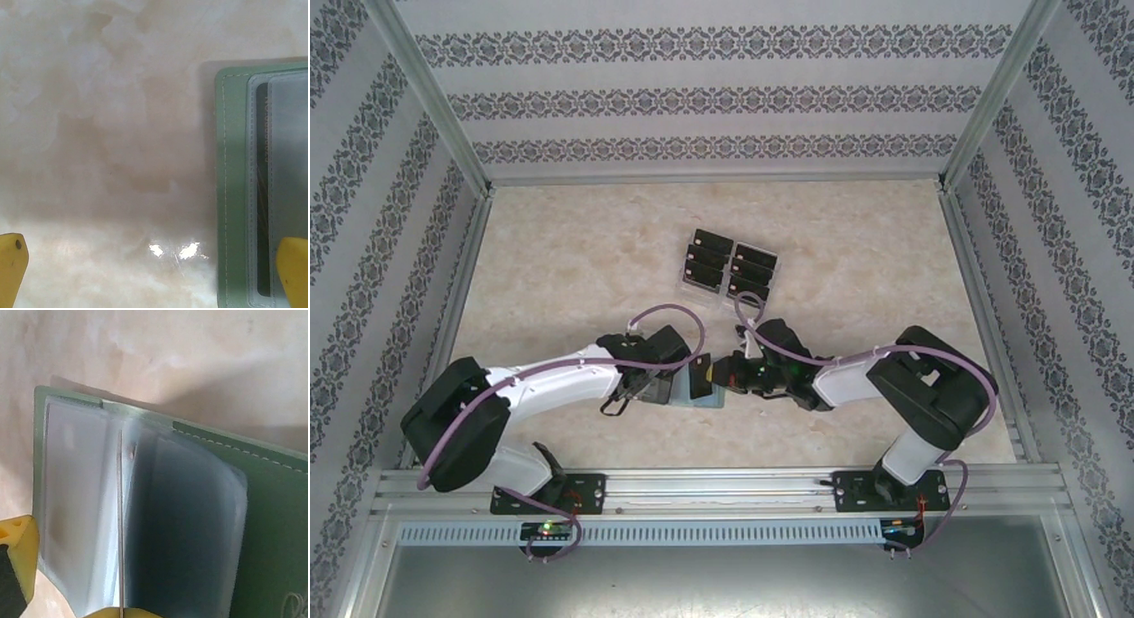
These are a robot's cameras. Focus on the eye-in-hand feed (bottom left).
In this picture, how far from the camera is the card holder near <285, 534> (cm)? 8.5
In this picture, how far from the camera is pixel <268, 532> (cm)? 8.8
In this picture, how far from the camera is pixel <118, 446> (cm)? 12.3
In this picture, how far from the camera is pixel <247, 312> (cm)? 9.5
In this picture, how far from the camera is pixel <290, 598> (cm)? 8.4
In this picture, how far from the camera is pixel <282, 400> (cm)? 8.8
How far from the card holder near <285, 534> is pixel <282, 400> (cm)? 3.1
In terms of distance to the camera, which is greater: pixel <301, 332> or pixel <22, 464>? pixel <22, 464>
